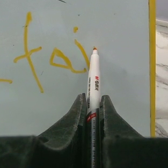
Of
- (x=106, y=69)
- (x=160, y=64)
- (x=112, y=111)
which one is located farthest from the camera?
(x=160, y=64)

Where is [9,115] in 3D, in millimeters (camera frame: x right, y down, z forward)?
(-81, 34, 244)

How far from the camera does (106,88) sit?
8.46 inches

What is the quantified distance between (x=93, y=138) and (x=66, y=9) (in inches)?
4.57

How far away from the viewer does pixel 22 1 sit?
17.4cm

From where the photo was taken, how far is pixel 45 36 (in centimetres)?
18.9

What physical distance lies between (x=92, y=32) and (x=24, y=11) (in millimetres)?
60

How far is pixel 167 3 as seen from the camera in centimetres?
43.5

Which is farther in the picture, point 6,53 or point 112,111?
point 6,53

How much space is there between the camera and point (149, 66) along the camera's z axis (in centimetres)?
19.9

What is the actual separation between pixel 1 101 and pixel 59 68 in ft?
0.25

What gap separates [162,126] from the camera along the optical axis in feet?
1.12

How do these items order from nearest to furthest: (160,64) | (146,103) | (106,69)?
(106,69)
(146,103)
(160,64)

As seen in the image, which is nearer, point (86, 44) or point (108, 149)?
point (108, 149)

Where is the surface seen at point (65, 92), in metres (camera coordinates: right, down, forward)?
(-0.018, 0.008, 0.222)

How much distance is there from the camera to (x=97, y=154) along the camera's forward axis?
0.309 feet

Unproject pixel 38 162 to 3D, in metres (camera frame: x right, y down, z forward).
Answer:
(-0.009, 0.016, 0.043)

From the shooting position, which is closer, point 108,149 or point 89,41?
point 108,149

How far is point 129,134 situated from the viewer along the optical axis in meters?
0.08

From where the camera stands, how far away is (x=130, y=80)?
20.8cm

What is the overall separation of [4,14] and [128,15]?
105 mm

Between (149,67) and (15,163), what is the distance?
183 millimetres

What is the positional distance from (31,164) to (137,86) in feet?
0.60
